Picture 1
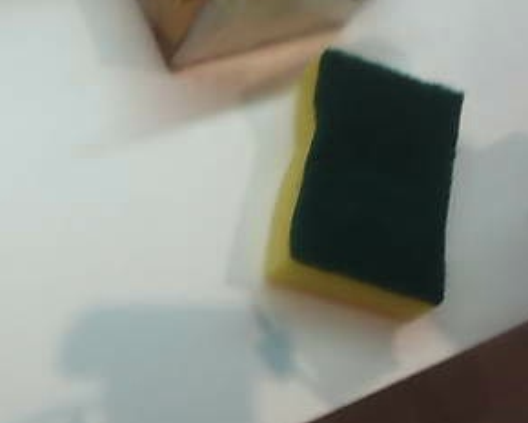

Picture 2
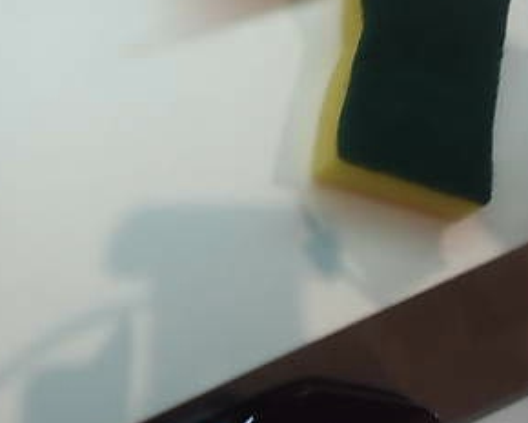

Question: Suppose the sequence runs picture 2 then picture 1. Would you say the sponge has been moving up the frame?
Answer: no

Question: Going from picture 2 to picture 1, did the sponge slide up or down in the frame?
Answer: down

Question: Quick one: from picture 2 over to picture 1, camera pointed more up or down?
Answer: up

